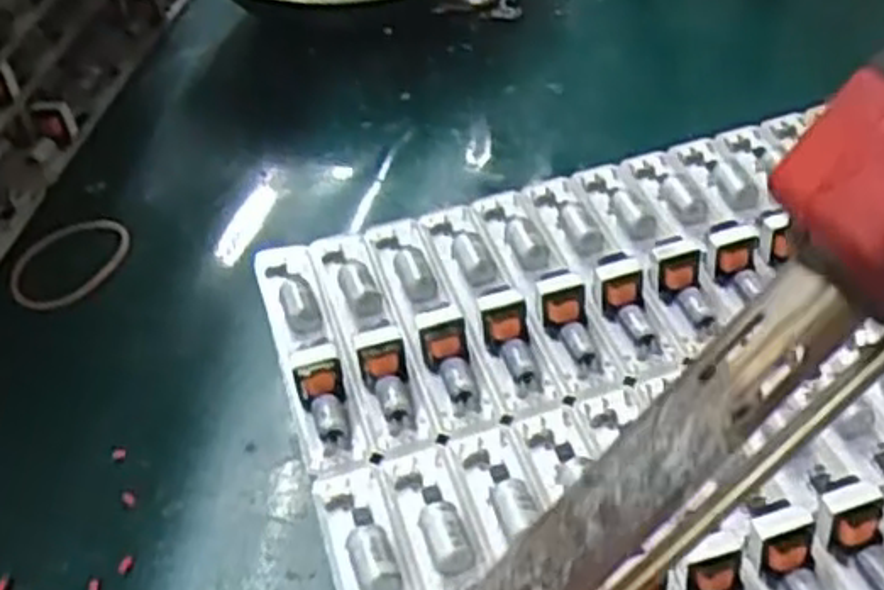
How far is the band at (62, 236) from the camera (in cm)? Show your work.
Endpoints: (11, 294), (130, 234)
True size ≈ 3.7 cm
Apparent size = √((130 - 11)² + (294 - 234)²) = 133 px
Focal length ≈ 1050 px
Distance from the camera = focal length · true size / apparent size = 1050 · 3.7 / 133 = 29.2 cm
